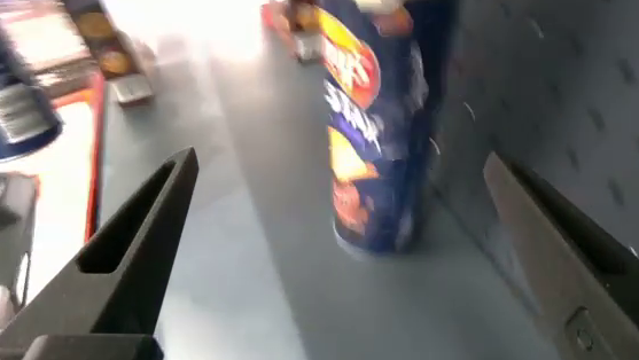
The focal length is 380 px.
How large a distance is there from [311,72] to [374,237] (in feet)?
0.900

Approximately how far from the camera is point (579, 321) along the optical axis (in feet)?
0.260

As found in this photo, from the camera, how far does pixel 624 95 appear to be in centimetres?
16.8

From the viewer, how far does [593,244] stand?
0.085m

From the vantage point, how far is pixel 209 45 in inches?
21.68

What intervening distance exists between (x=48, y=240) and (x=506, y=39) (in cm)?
55.4

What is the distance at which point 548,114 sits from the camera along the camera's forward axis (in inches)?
8.23

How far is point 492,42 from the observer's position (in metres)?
0.234

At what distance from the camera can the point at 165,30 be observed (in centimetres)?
59.8

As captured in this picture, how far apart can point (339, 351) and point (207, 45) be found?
1.536 ft

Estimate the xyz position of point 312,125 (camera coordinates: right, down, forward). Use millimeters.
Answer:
(-8, -61, 418)

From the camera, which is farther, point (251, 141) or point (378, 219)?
point (251, 141)

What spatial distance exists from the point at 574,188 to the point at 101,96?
50.9cm

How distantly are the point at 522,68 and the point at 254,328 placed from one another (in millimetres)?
247

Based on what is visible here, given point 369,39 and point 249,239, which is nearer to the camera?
point 369,39

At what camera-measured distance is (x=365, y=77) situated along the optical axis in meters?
0.182

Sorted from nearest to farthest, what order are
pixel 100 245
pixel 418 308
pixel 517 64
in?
1. pixel 100 245
2. pixel 517 64
3. pixel 418 308

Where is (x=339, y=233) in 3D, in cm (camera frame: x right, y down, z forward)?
(1.6, 4.4, 31.1)

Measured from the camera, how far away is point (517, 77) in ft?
0.732

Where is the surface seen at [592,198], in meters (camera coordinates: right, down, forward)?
(0.145, 0.010, 0.199)

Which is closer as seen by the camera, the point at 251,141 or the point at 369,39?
the point at 369,39

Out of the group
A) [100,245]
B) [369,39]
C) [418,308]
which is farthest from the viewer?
[418,308]

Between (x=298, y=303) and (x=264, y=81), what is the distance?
0.296 meters
